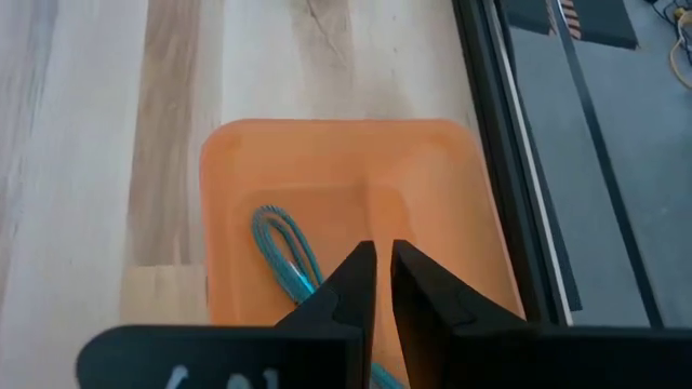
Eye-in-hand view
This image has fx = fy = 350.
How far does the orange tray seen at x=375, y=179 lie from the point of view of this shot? 20.8 cm.
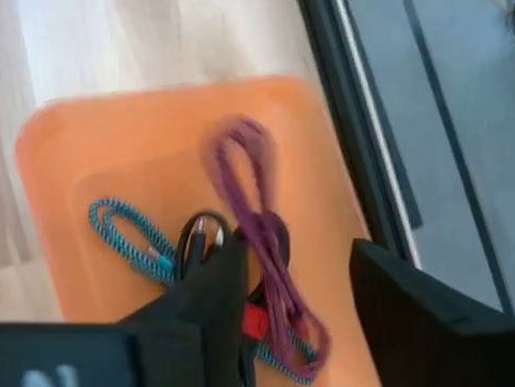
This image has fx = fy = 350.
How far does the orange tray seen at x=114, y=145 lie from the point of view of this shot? 17.7 cm.
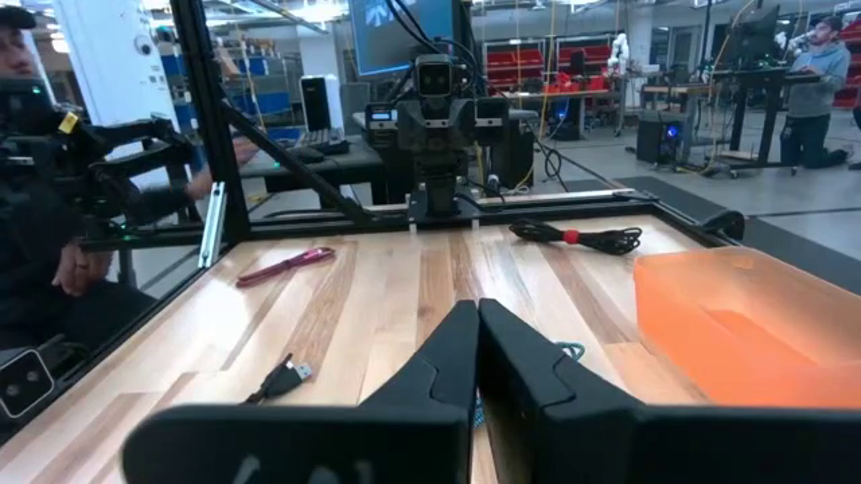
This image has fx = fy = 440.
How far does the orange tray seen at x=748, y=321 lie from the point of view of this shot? 42.3 cm.
